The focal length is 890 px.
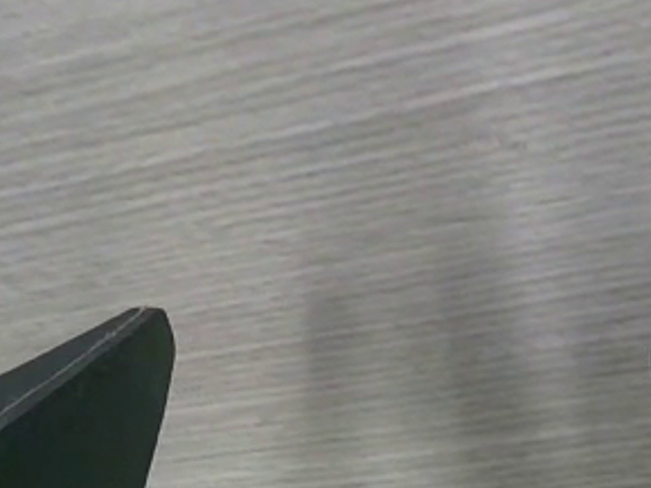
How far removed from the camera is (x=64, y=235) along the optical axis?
0.249 m

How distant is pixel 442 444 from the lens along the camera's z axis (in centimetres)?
20.7

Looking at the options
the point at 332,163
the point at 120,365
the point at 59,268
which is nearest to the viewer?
the point at 120,365

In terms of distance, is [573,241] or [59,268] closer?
[573,241]

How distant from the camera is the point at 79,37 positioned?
0.837 ft

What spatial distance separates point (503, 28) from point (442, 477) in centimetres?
11.0

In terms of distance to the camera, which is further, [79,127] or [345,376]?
[79,127]

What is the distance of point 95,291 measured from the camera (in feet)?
0.798

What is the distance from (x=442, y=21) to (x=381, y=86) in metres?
0.022

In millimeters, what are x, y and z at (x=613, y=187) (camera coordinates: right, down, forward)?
(68, -13, 201)

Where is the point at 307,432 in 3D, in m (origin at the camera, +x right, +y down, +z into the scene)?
(-0.004, 0.046, 0.219)

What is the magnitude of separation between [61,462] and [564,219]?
13.1 centimetres

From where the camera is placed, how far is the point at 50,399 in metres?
0.110

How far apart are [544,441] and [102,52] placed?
158 mm

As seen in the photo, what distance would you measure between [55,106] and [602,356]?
163 mm

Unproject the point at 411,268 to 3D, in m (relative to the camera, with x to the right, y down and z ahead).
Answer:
(0.021, 0.006, 0.215)

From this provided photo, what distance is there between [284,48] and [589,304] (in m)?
0.103

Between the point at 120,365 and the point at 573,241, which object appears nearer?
the point at 120,365

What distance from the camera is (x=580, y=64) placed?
0.679ft

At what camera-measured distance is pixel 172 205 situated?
0.239m

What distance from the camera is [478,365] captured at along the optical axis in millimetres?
206

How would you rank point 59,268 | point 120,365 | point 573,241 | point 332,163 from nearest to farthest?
point 120,365, point 573,241, point 332,163, point 59,268

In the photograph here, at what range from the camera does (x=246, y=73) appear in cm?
23.6
